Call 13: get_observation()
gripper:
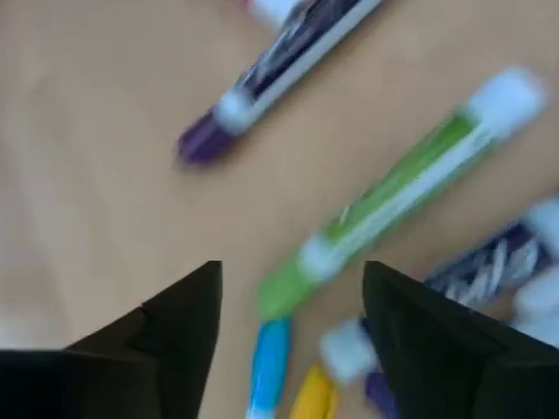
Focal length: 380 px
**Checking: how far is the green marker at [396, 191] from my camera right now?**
around 142 mm

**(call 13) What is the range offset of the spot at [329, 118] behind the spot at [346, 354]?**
around 25 mm

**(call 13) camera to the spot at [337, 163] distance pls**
around 168 mm

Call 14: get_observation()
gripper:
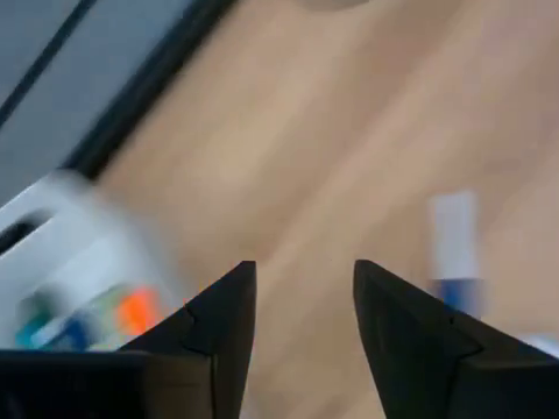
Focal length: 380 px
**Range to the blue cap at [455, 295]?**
around 229 mm

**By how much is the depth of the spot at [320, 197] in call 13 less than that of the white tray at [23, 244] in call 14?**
75 mm

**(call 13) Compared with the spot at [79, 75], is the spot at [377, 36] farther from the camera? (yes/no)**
no

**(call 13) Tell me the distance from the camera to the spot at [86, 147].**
around 222 mm

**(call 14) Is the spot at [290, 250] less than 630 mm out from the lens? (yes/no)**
yes

